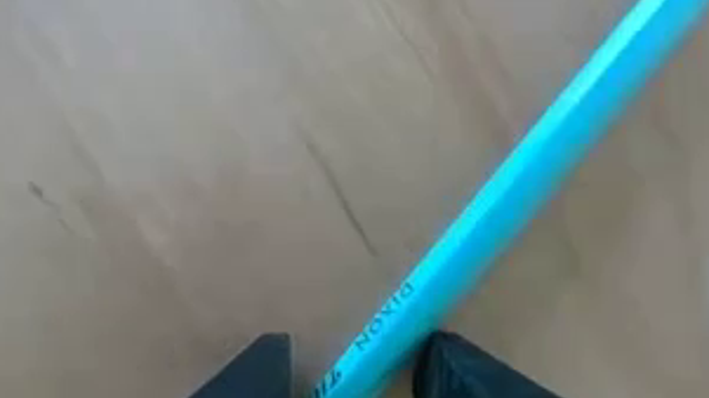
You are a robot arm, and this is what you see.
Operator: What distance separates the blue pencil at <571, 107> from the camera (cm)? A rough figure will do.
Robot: 9
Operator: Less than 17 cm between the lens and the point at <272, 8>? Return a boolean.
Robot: True
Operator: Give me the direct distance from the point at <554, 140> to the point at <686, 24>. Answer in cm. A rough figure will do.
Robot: 2
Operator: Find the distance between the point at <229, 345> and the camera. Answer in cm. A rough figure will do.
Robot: 10
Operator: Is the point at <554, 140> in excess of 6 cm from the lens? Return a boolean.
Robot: True
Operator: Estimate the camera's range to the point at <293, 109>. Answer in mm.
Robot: 92
